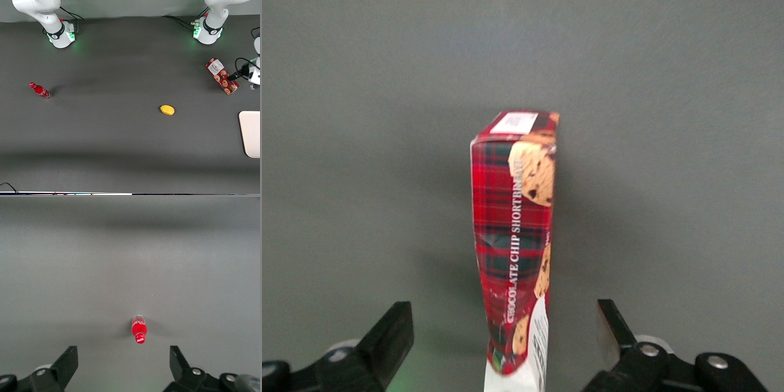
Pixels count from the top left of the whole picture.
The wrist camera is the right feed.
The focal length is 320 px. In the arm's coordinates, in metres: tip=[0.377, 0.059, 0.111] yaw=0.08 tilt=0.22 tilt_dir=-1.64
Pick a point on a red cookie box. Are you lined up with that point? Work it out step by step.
Red cookie box: pixel (516, 245)
Spot straight below the gripper: (504, 284)
Offset right in the image ~ 0.007 m
Offset up in the image ~ 0.026 m
Image right, in the arm's axes = (cos(yaw), sin(yaw)) = (cos(0.08), sin(0.08)) = (0.997, 0.080)
Image up, in the arm's axes = (-sin(yaw), cos(yaw)) = (-0.080, 0.997)
Move = offset right * image right + offset up * image up = 0.007 * (0.997, 0.080) + 0.026 * (-0.080, 0.997) = (0.005, 0.026) m
Goal = tip + move = (0.377, 0.059) + (0.005, 0.026) = (0.382, 0.085) m
Length of the move = sqrt(0.005**2 + 0.026**2) = 0.026 m
Lined up (within 0.02 m)? 0.026 >= 0.02, so no
